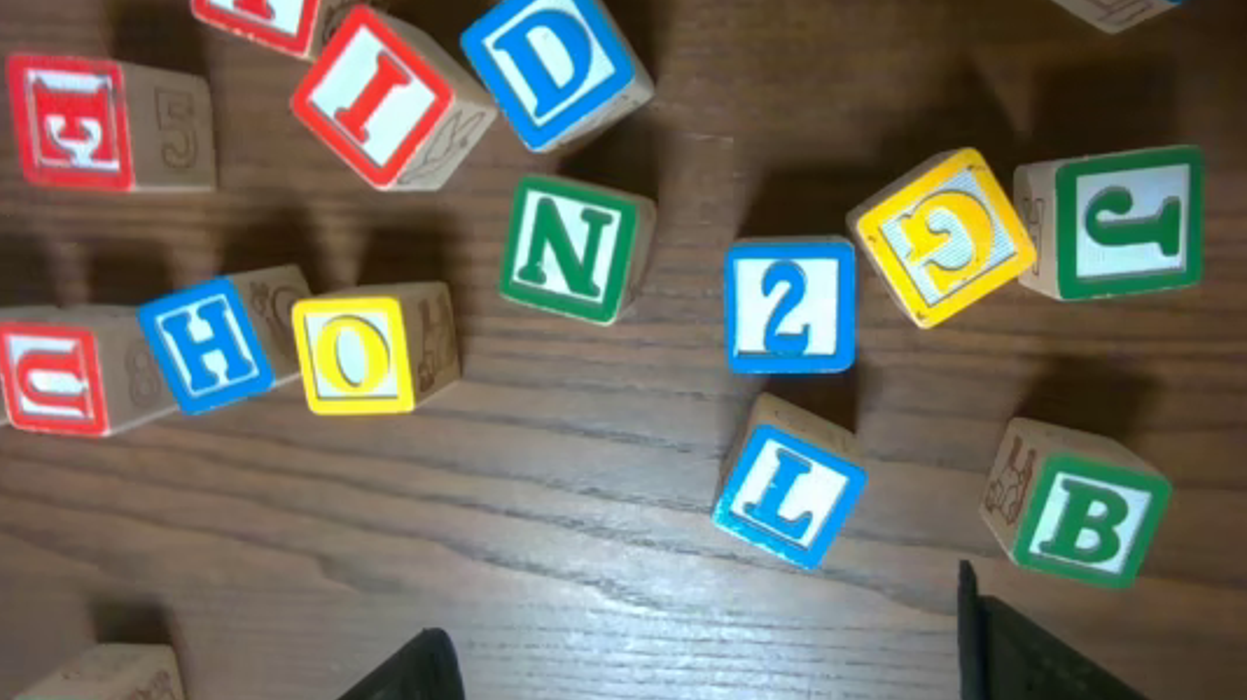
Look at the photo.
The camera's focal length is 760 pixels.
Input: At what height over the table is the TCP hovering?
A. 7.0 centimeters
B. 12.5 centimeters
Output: B
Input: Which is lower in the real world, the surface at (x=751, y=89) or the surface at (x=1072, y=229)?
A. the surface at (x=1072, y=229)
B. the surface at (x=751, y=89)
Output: B
